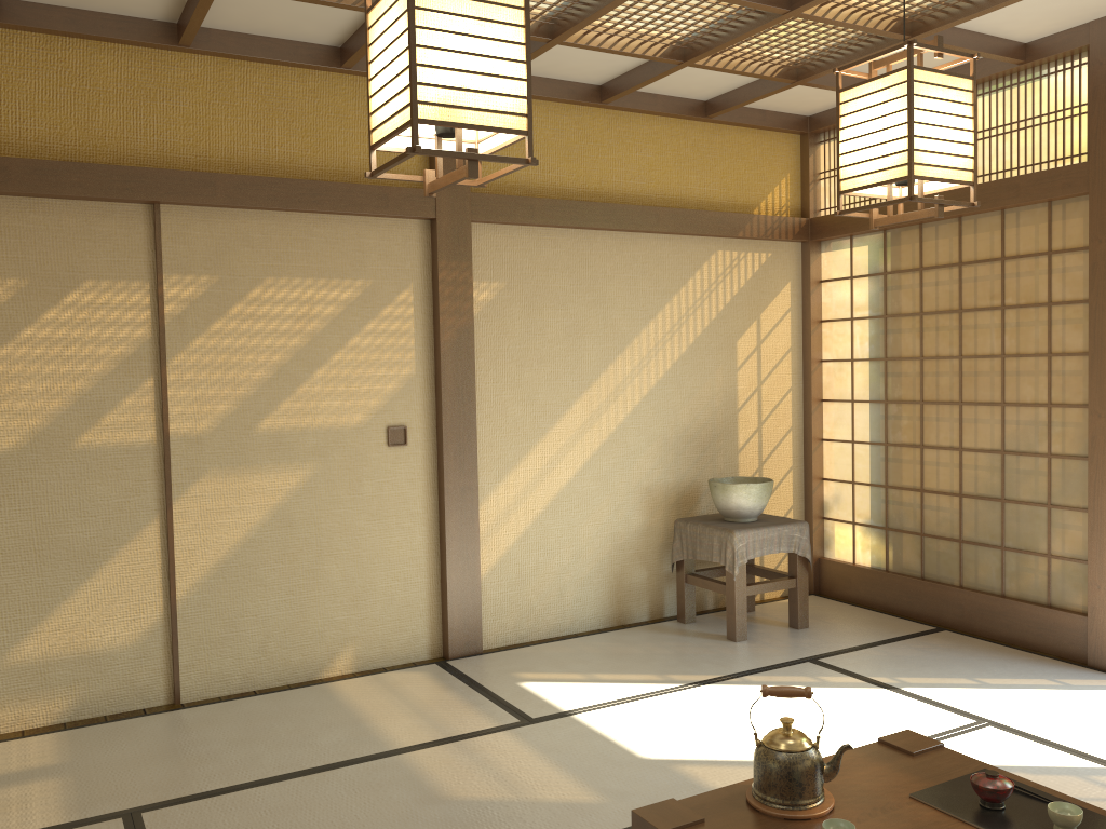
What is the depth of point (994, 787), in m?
2.338
